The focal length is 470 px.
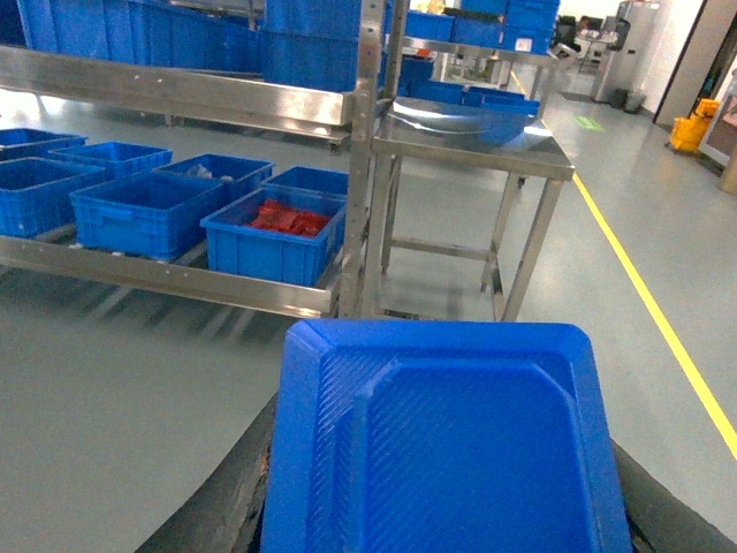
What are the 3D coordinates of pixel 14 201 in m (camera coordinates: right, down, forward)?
(-1.067, -0.254, 1.354)

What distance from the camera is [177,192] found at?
1754 mm

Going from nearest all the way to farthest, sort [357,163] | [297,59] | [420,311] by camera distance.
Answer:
[357,163] → [297,59] → [420,311]

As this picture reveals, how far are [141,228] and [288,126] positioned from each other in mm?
620

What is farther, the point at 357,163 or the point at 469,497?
the point at 357,163

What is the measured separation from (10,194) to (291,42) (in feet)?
3.107

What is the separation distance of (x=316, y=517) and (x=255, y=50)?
1.940 m

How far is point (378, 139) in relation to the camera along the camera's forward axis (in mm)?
1244

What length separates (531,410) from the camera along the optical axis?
66 millimetres

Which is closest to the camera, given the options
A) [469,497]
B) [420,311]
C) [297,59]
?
[469,497]

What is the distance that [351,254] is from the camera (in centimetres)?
140.4

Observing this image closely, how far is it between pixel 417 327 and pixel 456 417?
0.014 meters

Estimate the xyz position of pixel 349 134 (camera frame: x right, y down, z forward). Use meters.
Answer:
(-0.075, -0.390, 1.180)

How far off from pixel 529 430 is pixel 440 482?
0.014 metres

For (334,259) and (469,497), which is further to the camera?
(334,259)

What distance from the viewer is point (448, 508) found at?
2.51 inches

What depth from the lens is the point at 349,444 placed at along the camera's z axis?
64 millimetres

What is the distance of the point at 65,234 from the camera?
1484mm

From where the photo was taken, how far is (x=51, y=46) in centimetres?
114.4

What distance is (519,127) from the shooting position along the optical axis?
1.555 metres

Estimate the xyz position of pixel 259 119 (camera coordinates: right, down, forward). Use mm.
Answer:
(-280, -396, 1089)

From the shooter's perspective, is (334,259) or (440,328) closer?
(440,328)

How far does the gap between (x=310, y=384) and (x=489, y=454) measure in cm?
2.7
